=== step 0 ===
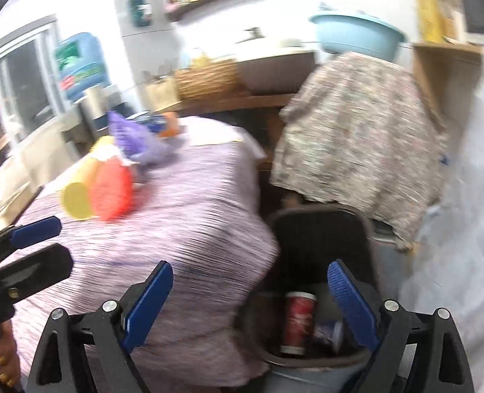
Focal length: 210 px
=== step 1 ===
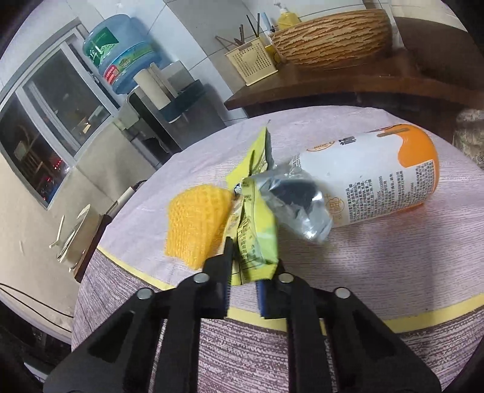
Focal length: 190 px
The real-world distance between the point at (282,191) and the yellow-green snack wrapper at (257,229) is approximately 2.5 cm.
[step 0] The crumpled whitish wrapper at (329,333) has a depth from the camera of 38.9 cm.
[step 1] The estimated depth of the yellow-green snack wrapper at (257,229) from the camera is 9.7 cm.
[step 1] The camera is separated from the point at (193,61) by 57.8 cm.
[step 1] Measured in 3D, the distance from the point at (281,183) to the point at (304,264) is 7.1 cm.
